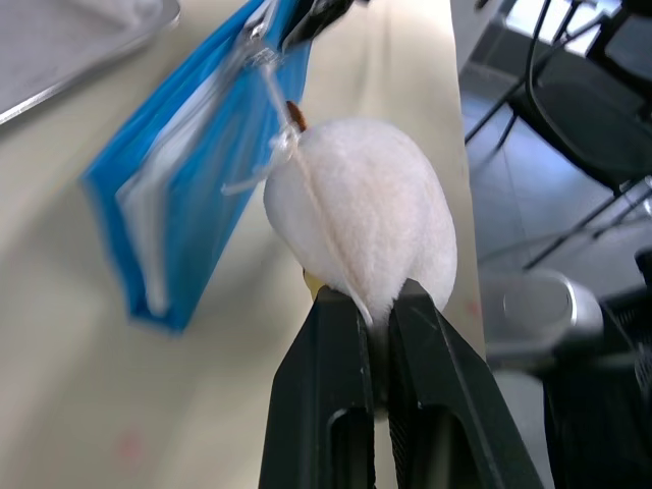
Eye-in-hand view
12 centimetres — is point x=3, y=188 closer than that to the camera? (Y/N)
N.
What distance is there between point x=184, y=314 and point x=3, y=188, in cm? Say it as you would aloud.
Ten centimetres.
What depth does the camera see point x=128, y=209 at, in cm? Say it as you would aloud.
Ten centimetres.
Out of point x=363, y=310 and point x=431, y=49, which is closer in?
Point x=363, y=310.
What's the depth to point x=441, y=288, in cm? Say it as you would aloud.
Nine centimetres.
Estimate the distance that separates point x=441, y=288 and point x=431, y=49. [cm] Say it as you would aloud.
Thirty-three centimetres.
